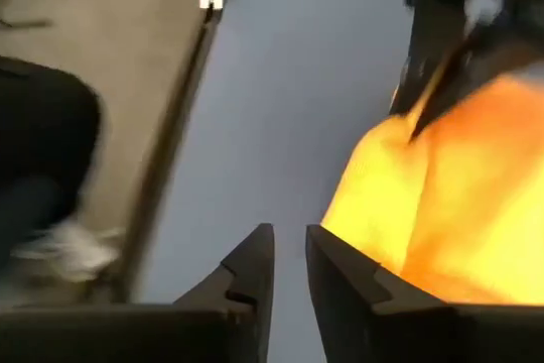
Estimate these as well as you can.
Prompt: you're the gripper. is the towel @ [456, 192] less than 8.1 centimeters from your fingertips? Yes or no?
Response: no

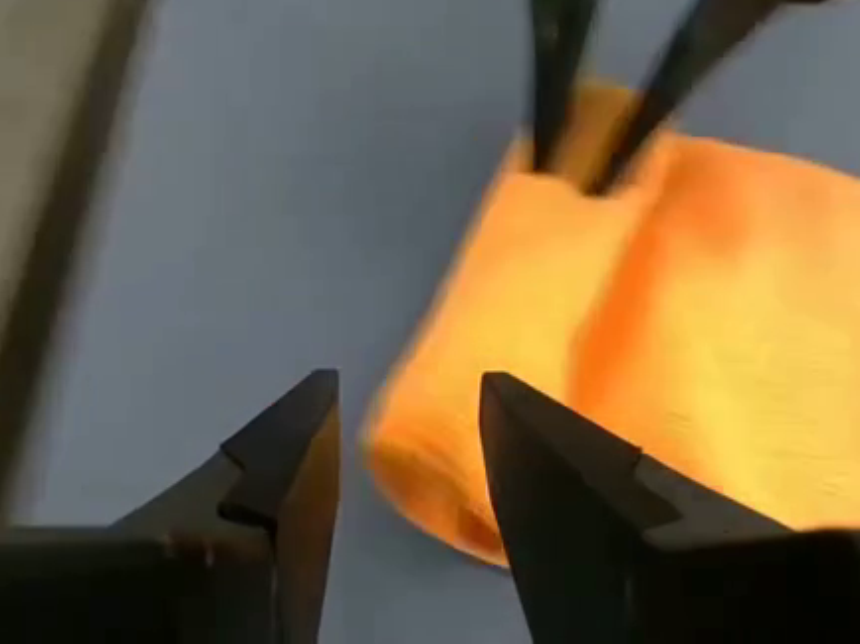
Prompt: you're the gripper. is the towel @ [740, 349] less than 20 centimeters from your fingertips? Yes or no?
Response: yes

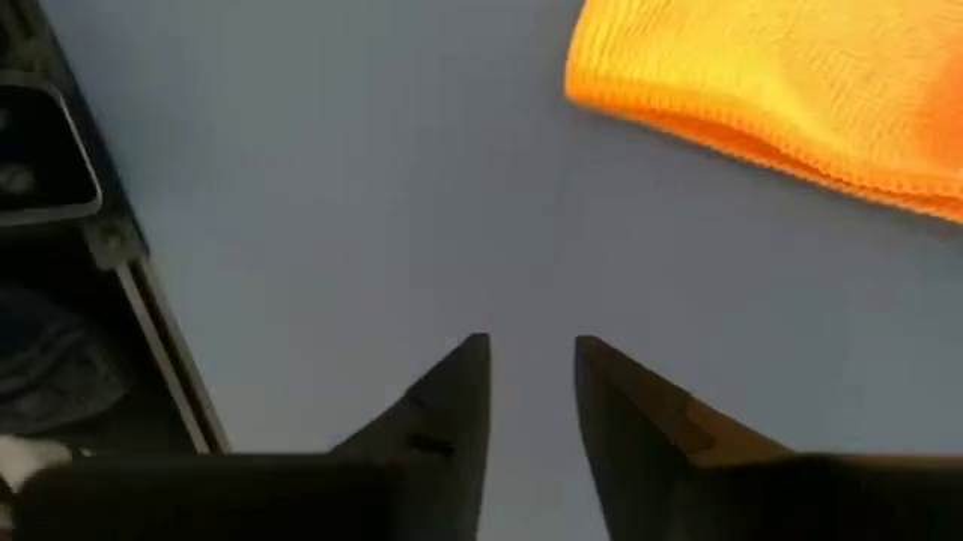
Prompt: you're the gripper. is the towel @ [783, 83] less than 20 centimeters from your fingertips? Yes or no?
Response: yes

